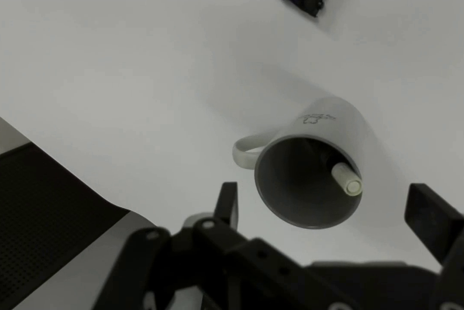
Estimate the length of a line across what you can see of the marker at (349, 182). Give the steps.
Actual size ≈ 2.8 cm
Endpoints: (335, 165), (359, 193)
Size in pixels = √((359 - 335)² + (193 - 165)²) = 37 px
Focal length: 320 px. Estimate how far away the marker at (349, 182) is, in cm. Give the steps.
Depth = focal length × actual size / size in pixels = 320 × 2.8 / 37 = 24.2 cm
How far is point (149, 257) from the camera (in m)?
0.10
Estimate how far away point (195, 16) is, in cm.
34.8
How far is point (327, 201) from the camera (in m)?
0.27
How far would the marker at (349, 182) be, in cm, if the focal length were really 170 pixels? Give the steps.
Depth = focal length × actual size / size in pixels = 170 × 2.8 / 37 = 12.9 cm
